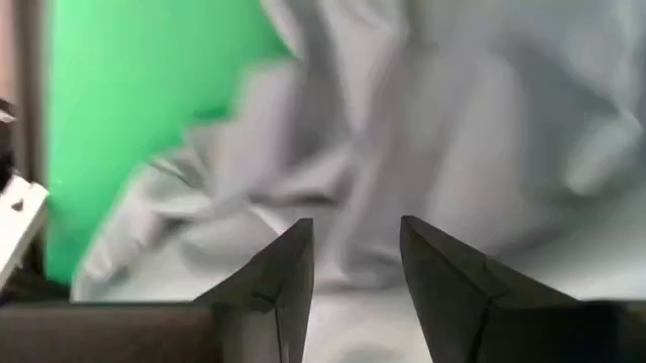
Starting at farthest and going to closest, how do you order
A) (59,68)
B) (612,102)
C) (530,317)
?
(59,68)
(612,102)
(530,317)

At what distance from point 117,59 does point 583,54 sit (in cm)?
21.9

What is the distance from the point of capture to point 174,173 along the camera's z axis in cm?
18.8

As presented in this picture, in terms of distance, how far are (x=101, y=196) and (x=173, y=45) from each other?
0.416ft

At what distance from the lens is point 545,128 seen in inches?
5.53

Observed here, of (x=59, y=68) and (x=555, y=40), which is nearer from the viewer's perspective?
(x=555, y=40)

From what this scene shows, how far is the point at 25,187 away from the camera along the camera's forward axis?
0.725 feet

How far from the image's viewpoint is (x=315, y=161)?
0.16 meters

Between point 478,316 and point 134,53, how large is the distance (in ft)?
0.63

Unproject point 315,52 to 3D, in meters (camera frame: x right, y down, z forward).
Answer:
(-0.003, -0.061, 0.155)

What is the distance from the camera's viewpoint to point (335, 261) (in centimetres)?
15.9

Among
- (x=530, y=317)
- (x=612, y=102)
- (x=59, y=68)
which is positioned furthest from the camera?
(x=59, y=68)

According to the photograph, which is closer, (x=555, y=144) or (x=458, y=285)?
(x=458, y=285)

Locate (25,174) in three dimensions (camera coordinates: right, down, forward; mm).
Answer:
(-200, -5, 221)

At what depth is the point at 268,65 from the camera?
16.5 centimetres

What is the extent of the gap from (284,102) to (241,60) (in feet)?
0.11

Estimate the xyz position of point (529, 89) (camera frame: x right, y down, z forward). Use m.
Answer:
(0.088, -0.039, 0.140)

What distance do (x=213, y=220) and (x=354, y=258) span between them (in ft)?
0.26

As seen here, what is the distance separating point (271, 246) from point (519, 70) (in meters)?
0.13

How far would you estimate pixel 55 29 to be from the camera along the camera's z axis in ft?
0.55

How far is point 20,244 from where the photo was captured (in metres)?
0.23

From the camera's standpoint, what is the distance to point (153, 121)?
0.19 metres
